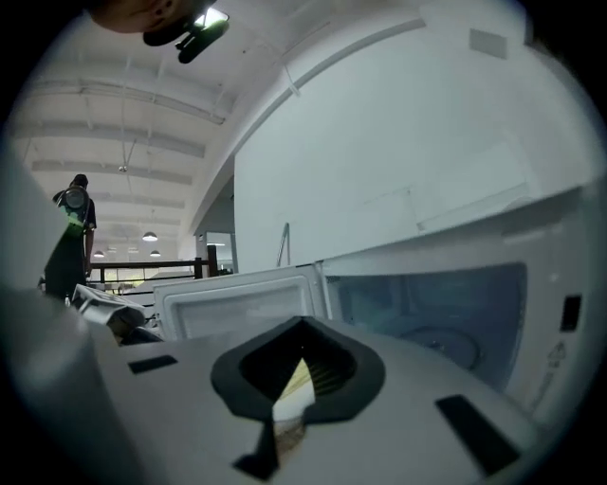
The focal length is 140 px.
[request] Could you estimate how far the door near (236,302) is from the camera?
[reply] Close to 23.5 centimeters.
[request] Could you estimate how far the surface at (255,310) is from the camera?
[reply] Close to 24.2 centimeters.
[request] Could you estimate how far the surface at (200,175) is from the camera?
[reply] Close to 268.6 centimeters.
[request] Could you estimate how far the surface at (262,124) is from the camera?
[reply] Close to 114.6 centimeters.
